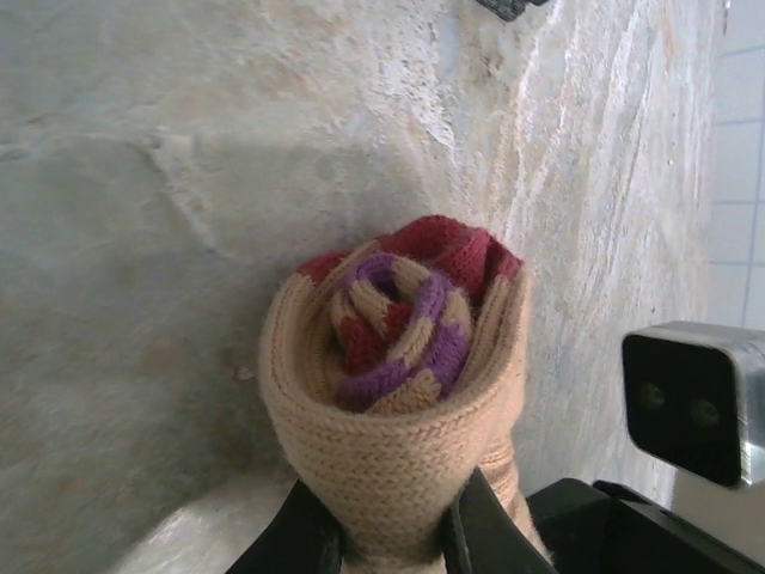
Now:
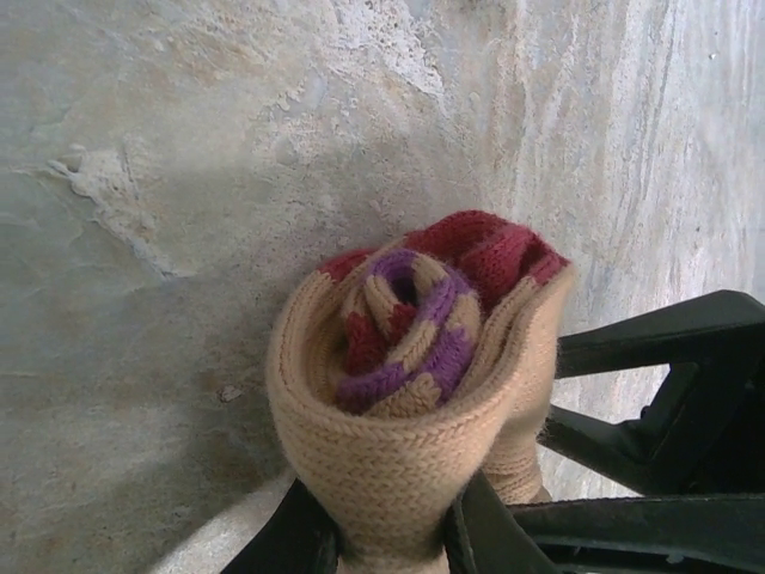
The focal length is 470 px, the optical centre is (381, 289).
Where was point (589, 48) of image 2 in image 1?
[573, 134]
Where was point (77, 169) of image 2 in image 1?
[158, 146]
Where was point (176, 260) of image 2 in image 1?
[221, 241]
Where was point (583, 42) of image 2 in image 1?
[568, 128]
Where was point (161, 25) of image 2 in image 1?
[245, 46]
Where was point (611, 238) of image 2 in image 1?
[580, 302]
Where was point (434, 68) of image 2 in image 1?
[449, 124]
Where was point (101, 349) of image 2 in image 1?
[144, 307]
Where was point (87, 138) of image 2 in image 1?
[171, 122]
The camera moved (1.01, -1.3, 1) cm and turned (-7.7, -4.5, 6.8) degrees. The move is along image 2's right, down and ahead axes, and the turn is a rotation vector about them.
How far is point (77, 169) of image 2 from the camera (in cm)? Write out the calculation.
Same point in image 1: (158, 146)
Lens distortion: small
Without the rotation = (158, 146) rotated by (7.7, 4.5, -6.8) degrees = (173, 107)
Shift in x = 173 − 77 = 96 px
Pixels from centre = 173 − 381 = -208 px
Depth = (focal length × move right − pixels from centre × move ahead) ÷ shift = (470 × 1.01 − (-208) × 1) ÷ 96 = (474.7 − (-208)) ÷ 96 = 682.7 ÷ 96 = 7.1 cm
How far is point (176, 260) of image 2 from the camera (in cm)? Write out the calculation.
Same point in image 1: (221, 241)
Lens distortion: small
Without the rotation = (221, 241) rotated by (7.7, 4.5, -6.8) degrees = (250, 195)
Shift in x = 250 − 176 = 74 px
Pixels from centre = 250 − 381 = -131 px
Depth = (focal length × move right − pixels from centre × move ahead) ÷ shift = (470 × 1.01 − (-131) × 1) ÷ 74 = (474.7 − (-131)) ÷ 74 = 605.7 ÷ 74 = 8.2 cm
